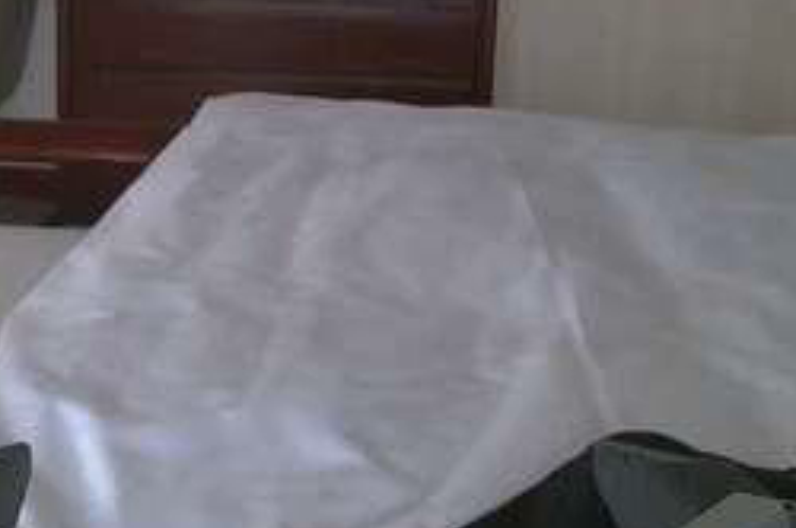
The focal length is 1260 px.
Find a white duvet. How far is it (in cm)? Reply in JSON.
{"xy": [351, 316], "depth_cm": 90.5}
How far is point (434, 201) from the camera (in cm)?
123.0
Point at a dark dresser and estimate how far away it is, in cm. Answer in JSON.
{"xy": [189, 7], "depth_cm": 325.8}
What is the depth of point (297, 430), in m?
0.704
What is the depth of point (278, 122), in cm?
164.3
